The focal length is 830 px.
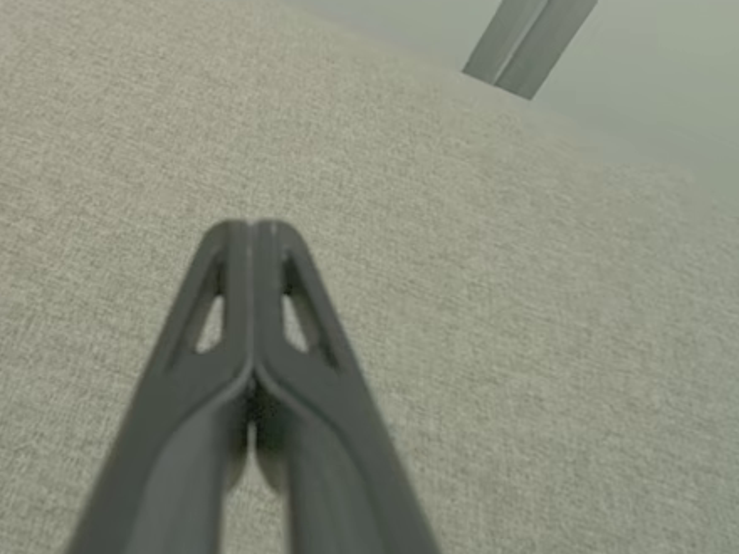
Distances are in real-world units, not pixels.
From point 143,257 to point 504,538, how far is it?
0.432 ft

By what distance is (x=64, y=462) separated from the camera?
0.195m

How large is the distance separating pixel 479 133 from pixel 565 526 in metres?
0.218

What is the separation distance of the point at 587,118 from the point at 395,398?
648 millimetres

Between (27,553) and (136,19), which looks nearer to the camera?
(27,553)

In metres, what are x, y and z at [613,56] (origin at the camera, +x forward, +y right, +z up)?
(0.798, 0.228, 0.210)

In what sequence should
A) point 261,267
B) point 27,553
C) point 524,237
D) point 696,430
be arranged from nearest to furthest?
point 261,267, point 27,553, point 696,430, point 524,237

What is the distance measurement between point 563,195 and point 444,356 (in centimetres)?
15.1

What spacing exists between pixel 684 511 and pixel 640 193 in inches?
8.15

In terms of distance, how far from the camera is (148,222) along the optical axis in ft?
0.860

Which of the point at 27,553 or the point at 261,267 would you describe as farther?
the point at 27,553

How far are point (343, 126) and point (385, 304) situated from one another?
108 mm

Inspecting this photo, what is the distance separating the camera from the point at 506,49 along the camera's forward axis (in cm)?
79.5

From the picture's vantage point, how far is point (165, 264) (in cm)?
25.2

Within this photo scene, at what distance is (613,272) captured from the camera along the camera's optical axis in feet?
1.187

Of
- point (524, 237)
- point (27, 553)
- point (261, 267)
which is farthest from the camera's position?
point (524, 237)

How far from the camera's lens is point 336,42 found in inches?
17.31

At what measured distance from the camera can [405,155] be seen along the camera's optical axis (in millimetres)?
362

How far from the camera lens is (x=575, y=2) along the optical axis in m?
0.767

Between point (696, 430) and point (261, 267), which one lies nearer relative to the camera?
point (261, 267)

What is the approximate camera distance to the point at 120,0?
370 millimetres

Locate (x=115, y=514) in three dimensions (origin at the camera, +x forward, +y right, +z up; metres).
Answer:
(0.064, -0.020, -0.019)

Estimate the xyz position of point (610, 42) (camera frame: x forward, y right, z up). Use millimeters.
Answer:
(789, 223, 220)
